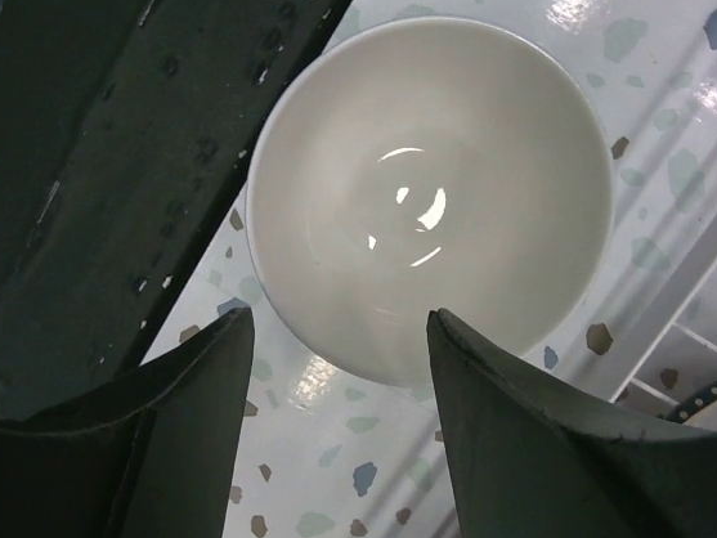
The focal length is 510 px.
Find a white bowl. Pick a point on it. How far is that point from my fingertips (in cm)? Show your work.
Where the fingertips would meet: at (337, 321), depth ≈ 14.9 cm
White bowl: at (430, 171), depth ≈ 21.9 cm
Forward = object depth - fingertip depth = 21.9 - 14.9 = 7.0 cm
Right of the fingertips ≈ 4.0 cm
Down from the fingertips ≈ -5.6 cm
Total distance = √(forward² + right² + down²) = √(7.0² + 4.0² + (-5.6)²) = 9.8 cm
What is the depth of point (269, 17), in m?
0.20
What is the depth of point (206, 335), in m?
0.12
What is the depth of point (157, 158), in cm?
21.4
